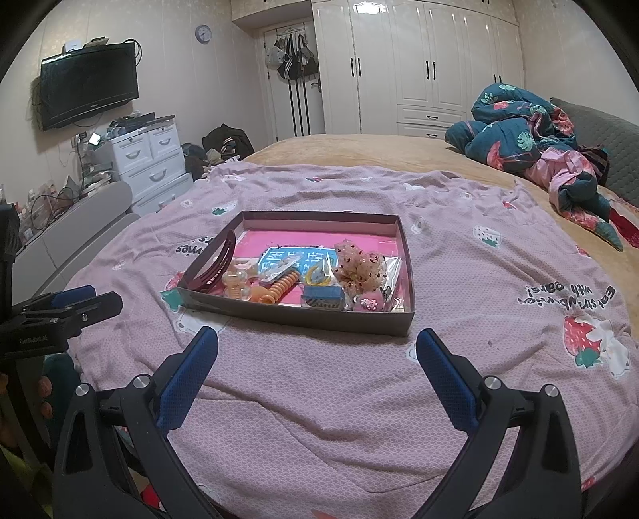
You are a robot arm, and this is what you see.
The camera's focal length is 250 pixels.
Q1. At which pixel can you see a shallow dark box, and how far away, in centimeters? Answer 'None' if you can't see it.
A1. column 304, row 315, 26.2 cm

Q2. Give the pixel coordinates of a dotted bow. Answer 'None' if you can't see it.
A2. column 360, row 268

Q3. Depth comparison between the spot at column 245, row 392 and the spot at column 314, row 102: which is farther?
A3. the spot at column 314, row 102

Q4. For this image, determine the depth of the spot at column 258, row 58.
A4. about 245.0 cm

